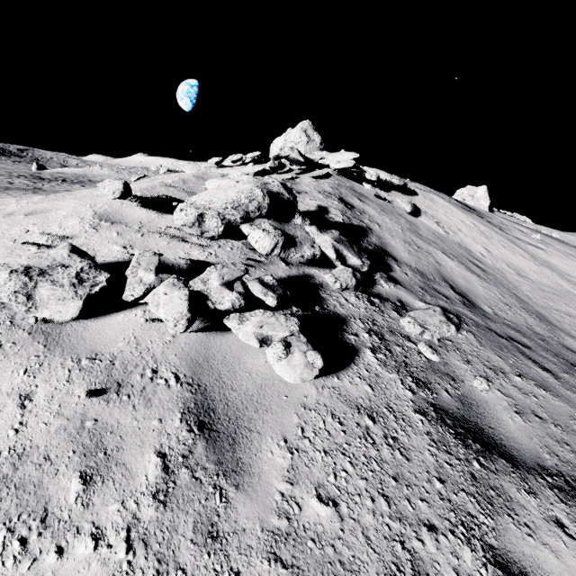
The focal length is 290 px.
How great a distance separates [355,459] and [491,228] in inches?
612

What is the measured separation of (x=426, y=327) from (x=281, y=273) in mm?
2168

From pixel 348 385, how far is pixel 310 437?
729 mm

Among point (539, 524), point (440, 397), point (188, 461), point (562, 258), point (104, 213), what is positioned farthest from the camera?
point (562, 258)

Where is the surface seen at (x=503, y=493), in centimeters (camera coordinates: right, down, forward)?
(175, 167, 233)

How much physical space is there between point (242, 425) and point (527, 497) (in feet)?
7.92

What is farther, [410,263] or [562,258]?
[562,258]

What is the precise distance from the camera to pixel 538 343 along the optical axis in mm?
5355

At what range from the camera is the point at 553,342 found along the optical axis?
5797 mm

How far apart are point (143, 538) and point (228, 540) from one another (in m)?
0.46

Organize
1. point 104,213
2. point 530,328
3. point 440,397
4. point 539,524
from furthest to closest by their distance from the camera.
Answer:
point 530,328 > point 104,213 > point 440,397 > point 539,524

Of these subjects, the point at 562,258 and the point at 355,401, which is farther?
the point at 562,258

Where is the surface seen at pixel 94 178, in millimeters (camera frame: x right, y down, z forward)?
(-34752, -19684, 51844)

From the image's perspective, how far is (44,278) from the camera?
2.52m

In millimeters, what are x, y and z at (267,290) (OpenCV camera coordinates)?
(-229, 25, 3254)

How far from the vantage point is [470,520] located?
2.09 m

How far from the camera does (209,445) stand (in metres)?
2.03

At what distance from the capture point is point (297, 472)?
2.04 meters

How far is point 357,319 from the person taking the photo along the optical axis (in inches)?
151

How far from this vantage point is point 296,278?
169 inches

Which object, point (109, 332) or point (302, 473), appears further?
point (109, 332)

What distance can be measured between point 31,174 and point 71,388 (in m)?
49.5

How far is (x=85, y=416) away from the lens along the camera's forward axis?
204cm
